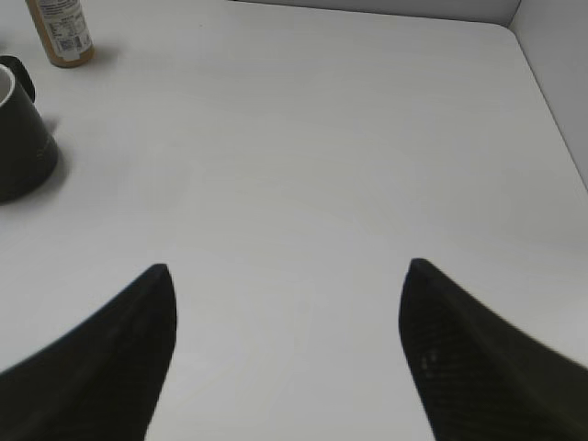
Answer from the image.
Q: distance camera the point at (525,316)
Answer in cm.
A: 35.4 cm.
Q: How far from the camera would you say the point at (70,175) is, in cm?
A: 41.5 cm.
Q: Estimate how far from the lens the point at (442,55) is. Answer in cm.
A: 57.1 cm.
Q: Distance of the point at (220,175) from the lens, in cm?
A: 42.6 cm.
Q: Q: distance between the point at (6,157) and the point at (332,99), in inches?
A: 12.5 in.
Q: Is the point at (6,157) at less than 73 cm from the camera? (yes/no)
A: Yes.
